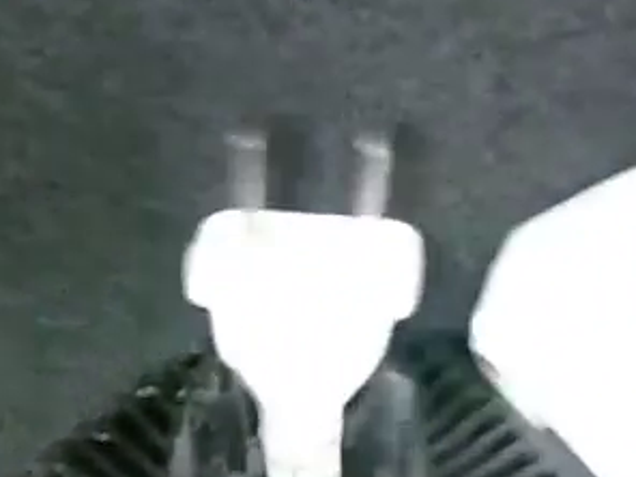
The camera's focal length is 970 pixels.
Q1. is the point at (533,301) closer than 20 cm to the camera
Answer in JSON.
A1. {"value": true}

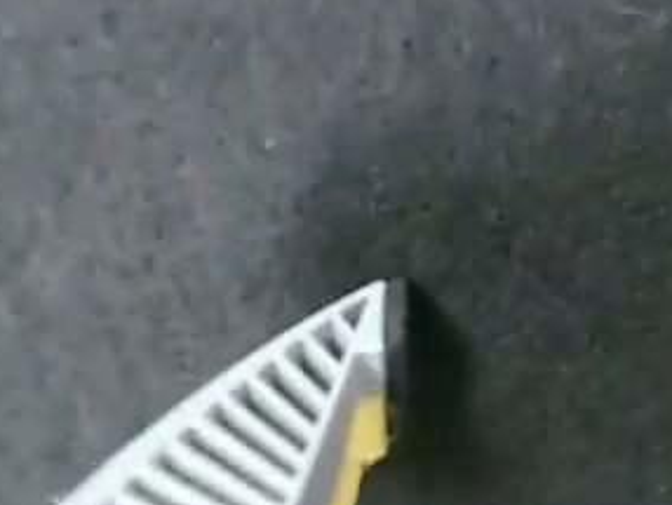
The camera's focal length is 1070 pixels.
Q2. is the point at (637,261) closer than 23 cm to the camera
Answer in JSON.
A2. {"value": true}

